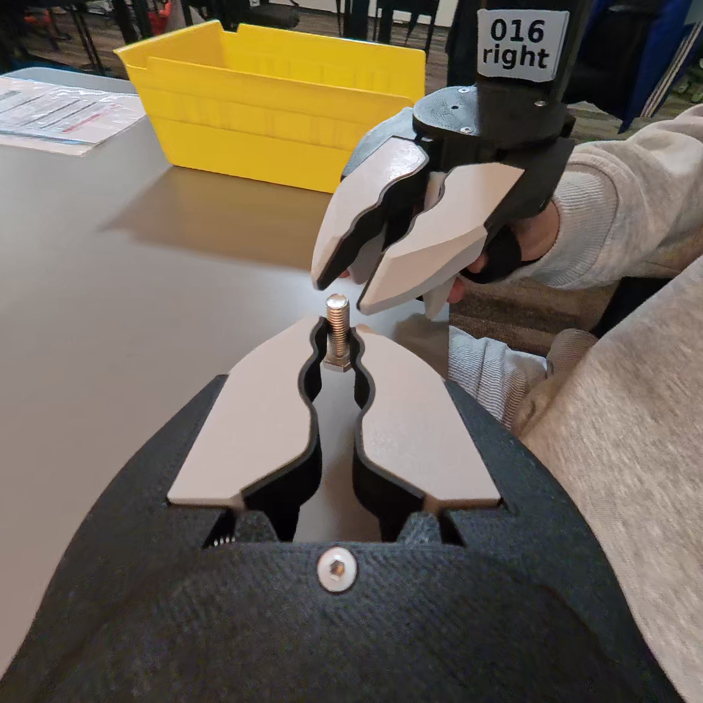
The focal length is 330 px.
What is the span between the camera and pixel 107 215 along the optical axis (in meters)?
0.31

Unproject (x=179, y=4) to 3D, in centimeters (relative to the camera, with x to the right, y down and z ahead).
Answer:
(-125.0, -250.5, 229.2)

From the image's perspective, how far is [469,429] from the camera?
3.13 inches

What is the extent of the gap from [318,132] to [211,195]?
0.13m

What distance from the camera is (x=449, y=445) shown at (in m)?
0.07

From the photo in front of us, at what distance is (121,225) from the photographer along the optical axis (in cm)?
30.6

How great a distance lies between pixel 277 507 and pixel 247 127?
1.235ft

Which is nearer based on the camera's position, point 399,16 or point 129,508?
point 129,508

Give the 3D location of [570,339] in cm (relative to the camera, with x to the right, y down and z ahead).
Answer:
(20.8, -1.2, 31.9)

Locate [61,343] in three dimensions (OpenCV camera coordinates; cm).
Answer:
(-20.0, -0.6, 22.0)

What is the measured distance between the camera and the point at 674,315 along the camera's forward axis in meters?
0.20

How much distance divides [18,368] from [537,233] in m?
0.34

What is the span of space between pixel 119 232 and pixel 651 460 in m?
0.43

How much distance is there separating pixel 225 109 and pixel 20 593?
1.265ft

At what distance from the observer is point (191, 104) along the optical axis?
1.037 feet

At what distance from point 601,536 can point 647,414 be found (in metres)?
0.07

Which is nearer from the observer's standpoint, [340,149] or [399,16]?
[340,149]

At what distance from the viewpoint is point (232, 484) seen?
0.217ft

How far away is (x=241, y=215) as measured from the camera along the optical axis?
0.33 metres

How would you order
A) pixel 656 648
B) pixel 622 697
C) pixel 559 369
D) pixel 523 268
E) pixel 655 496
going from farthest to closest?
pixel 559 369
pixel 523 268
pixel 655 496
pixel 656 648
pixel 622 697

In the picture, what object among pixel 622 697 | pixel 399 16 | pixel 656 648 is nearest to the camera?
pixel 622 697

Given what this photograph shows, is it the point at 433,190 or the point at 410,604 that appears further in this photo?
the point at 433,190

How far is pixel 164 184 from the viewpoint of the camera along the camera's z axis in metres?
0.36
